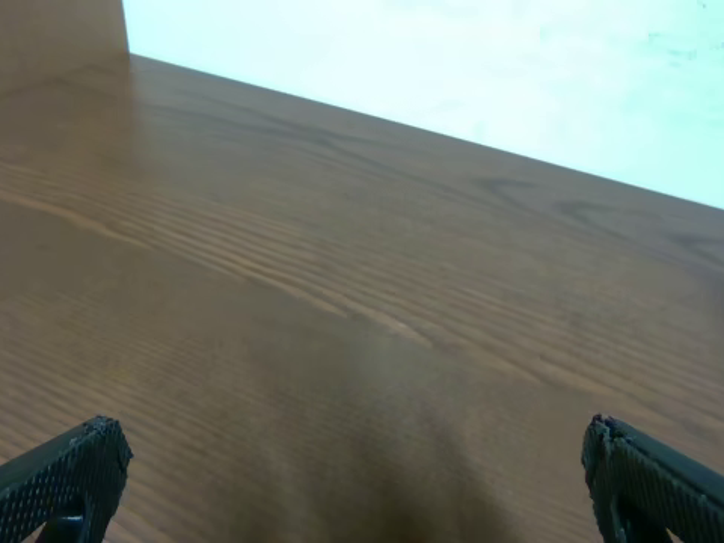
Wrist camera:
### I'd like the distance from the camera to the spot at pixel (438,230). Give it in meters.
The depth is 0.440 m.

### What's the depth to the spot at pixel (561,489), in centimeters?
Around 26.3 cm.

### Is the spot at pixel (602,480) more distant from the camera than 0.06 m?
yes

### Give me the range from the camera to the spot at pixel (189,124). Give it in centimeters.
Maybe 53.1 cm.

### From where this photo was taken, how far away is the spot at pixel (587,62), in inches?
Depth: 20.1 in.

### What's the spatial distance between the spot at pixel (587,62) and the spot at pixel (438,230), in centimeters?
The distance is about 25.5 cm.

